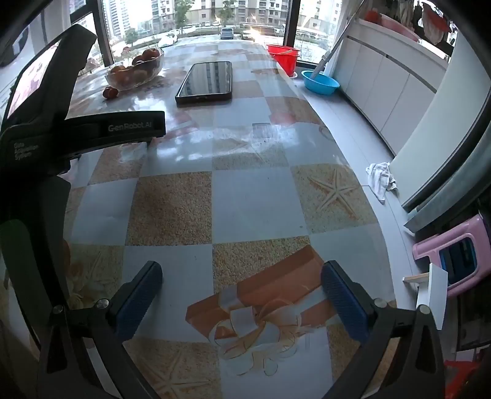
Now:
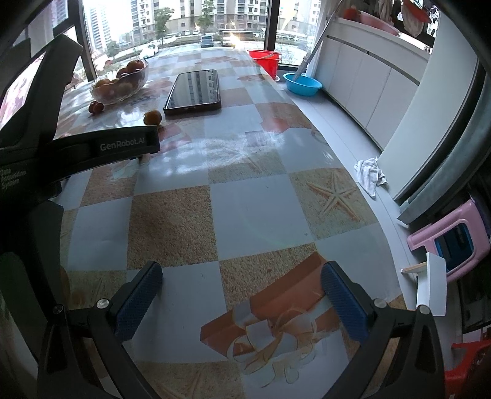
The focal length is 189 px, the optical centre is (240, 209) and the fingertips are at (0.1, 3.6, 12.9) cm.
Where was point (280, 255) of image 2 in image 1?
[273, 244]
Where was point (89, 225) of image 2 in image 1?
[94, 201]
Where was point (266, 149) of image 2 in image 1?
[271, 141]
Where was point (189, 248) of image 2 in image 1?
[185, 229]
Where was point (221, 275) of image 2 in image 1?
[213, 258]
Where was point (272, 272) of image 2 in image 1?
[263, 260]
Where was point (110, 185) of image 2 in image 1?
[118, 166]
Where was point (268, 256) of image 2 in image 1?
[261, 244]
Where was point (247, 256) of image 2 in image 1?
[240, 242]
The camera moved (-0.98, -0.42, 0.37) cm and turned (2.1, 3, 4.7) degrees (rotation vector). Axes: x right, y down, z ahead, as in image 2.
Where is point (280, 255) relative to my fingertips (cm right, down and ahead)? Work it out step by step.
In image 1: (273, 244)
Lens distortion: small
Without the rotation = (273, 244) rotated by (-2.1, -3, -4.7) degrees = (266, 248)
Parallax in x = 266 − 280 = -14 px
Pixels from centre = 266 − 240 = 26 px
Depth = (focal length × move right − pixels from centre × move ahead) / parallax = (189 × (-0.98) − 26 × 0.37) / (-14) = (-185.22 − 9.62) / (-14) = -194.84 / (-14) = 13.9 cm
Right of the camera ≈ 3.1 cm
Down from the camera ≈ 3.5 cm
Offset = (right, down, depth) − fingertips = (3.1, 3.5, 13.9) − (0.1, 3.6, 12.9) = (3.0, -0.1, 1.0) cm
Would closing now pinch that exact spot? maybe
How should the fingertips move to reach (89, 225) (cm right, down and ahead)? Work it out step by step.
In image 1: (94, 201)
Lens distortion: too large to triangulate
Depth by eye ≈ 13.5 cm
Right of the camera ≈ -14.2 cm
Down from the camera ≈ 1.4 cm
Offset = (right, down, depth) − fingertips = (-14.2, 1.4, 13.5) − (0.1, 3.6, 12.9) = (-14.3, -2.2, 0.6) cm
Would closing now pinch that exact spot? no
